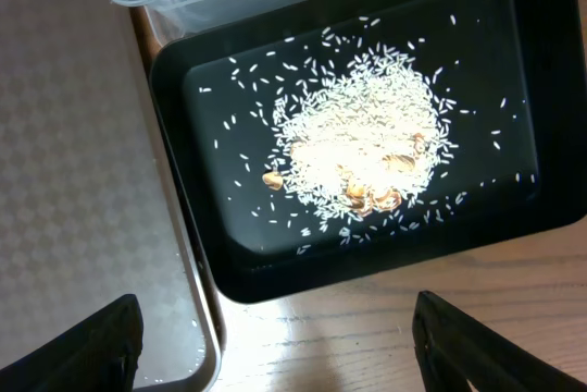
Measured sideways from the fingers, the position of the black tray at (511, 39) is 175 mm right.
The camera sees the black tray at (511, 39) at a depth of 256 mm.
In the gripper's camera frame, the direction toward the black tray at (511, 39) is up.
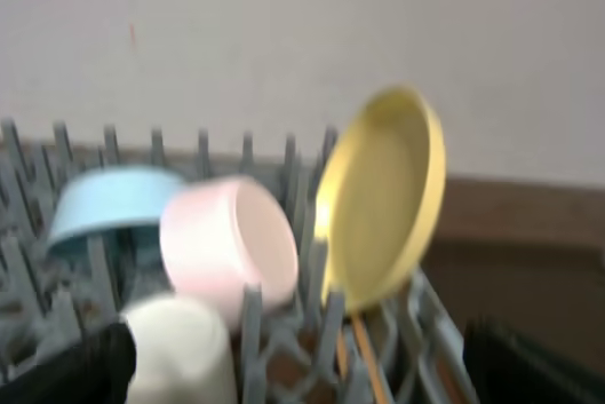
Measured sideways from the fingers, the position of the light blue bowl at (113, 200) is 122 mm left.
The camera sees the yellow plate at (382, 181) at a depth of 322 mm.
